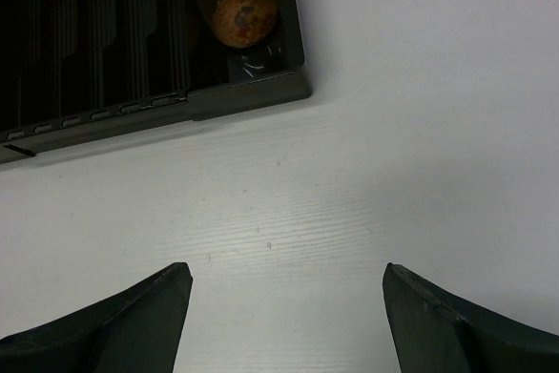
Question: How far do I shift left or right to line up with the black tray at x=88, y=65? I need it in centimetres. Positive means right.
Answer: -19.0

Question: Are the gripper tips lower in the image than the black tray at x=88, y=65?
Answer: yes

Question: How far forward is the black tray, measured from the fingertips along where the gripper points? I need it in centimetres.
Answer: 26.1

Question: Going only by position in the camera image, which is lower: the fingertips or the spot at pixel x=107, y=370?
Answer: the spot at pixel x=107, y=370

